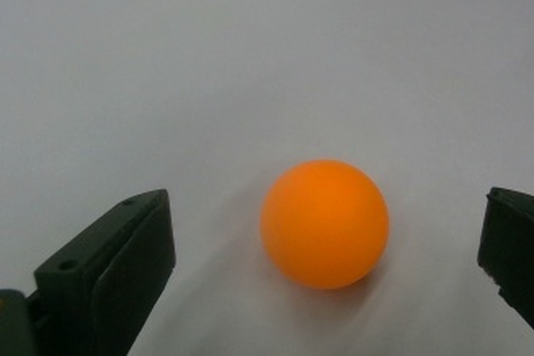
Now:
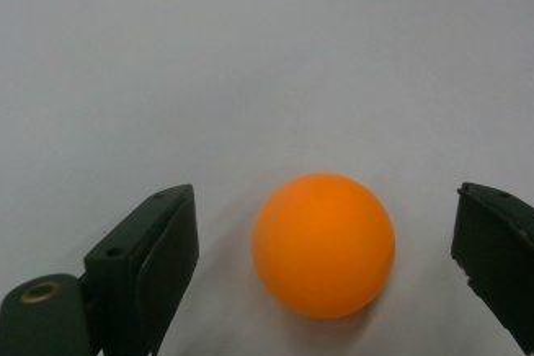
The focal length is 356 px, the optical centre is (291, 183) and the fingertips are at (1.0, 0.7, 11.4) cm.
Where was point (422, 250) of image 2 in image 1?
[419, 237]
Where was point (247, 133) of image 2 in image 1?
[249, 132]
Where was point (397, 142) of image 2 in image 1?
[396, 140]
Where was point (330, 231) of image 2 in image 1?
[331, 212]
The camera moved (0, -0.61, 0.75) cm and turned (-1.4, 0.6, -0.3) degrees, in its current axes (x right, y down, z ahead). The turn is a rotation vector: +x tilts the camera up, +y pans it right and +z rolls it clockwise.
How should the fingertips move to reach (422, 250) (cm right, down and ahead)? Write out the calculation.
Match in image 1: (419, 237)
Lens distortion: small
With the camera's turn undone = (419, 237) rotated by (1.4, -0.6, 0.3) degrees = (414, 229)
Parallax in y = 229 - 250 = -21 px
Pixels from centre = 229 - 183 = 46 px
Depth = (focal length * move down - pixels from centre * move ahead) / parallax = (356 * (-0.61) - 46 * 0.75) / (-21) = (-217.16 - 34.5) / (-21) = -251.66 / (-21) = 12.0 cm
Right of the camera = (x - centre x) * depth / focal length = (422 - 291) * 12.0 / 356 = 4.4 cm
Down from the camera = (y - centre y) * depth / focal length = (250 - 183) * 12.0 / 356 = 2.3 cm
From the fingertips = (right, down, depth) - fingertips = (4.4, 2.3, 12.0) - (1.0, 0.7, 11.4) = (3.4, 1.6, 0.6) cm
Is that point where the fingertips would close? maybe
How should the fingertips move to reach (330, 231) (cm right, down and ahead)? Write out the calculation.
Match in image 1: (331, 212)
Lens distortion: small
With the camera's turn undone = (331, 212) rotated by (1.4, -0.6, 0.3) degrees = (327, 203)
Parallax in y = 203 - 231 = -28 px
Pixels from centre = 203 - 183 = 20 px
Depth = (focal length * move down - pixels from centre * move ahead) / parallax = (356 * (-0.61) - 20 * 0.75) / (-28) = (-217.16 - 15) / (-28) = -232.16 / (-28) = 8.3 cm
Right of the camera = (x - centre x) * depth / focal length = (330 - 291) * 8.3 / 356 = 0.9 cm
Down from the camera = (y - centre y) * depth / focal length = (231 - 183) * 8.3 / 356 = 1.1 cm
From the fingertips = (right, down, depth) - fingertips = (0.9, 1.1, 8.3) - (1.0, 0.7, 11.4) = (-0.1, 0.4, -3.1) cm
Is that point where the fingertips would close? maybe
